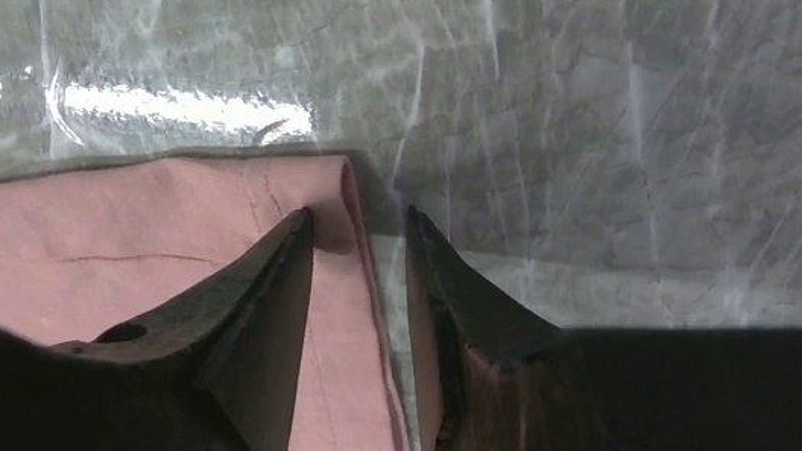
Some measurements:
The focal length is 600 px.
Looking at the gripper, is the pink fabric seen at (50, 258) off to its left or its right?
Options: left | right
left
Quick check: fingertips to the pink fabric seen at (50, 258), along the approach axis, how far?
0.005 metres
